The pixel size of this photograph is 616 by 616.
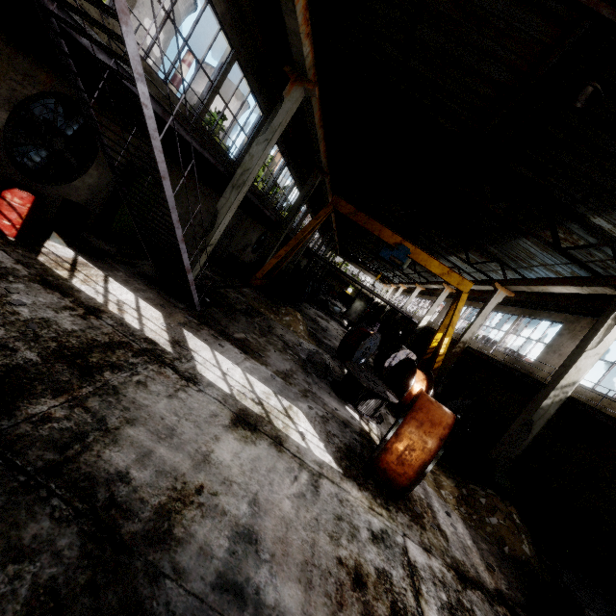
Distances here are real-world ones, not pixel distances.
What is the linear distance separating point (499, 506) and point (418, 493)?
2.49m

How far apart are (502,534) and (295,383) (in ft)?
19.9

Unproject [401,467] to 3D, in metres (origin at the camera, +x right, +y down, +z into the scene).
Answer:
(1.74, 2.95, 5.71)

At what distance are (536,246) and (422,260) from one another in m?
5.25

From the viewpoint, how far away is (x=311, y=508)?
180 inches

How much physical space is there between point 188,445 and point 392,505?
4.17 m

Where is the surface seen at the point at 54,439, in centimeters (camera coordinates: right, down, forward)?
(-266, 138, 323)

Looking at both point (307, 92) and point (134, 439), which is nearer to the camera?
point (134, 439)

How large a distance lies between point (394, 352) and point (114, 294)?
12.5m

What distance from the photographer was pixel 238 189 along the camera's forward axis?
33.9 ft

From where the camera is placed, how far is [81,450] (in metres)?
3.29

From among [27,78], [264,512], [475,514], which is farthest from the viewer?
[475,514]

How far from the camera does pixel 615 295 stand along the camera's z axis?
1384 cm

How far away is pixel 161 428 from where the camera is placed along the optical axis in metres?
4.23

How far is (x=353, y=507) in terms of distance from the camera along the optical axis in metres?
5.20

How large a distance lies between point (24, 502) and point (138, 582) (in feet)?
3.85

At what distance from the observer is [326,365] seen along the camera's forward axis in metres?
11.3

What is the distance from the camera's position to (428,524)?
6152mm

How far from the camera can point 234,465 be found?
443 cm

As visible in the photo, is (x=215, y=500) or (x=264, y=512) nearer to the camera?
(x=215, y=500)

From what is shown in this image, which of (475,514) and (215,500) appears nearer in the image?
(215,500)

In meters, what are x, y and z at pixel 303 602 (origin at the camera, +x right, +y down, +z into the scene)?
(-0.05, 3.12, 3.27)

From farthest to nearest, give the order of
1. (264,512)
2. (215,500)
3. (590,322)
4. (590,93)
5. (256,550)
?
1. (590,322)
2. (590,93)
3. (264,512)
4. (215,500)
5. (256,550)
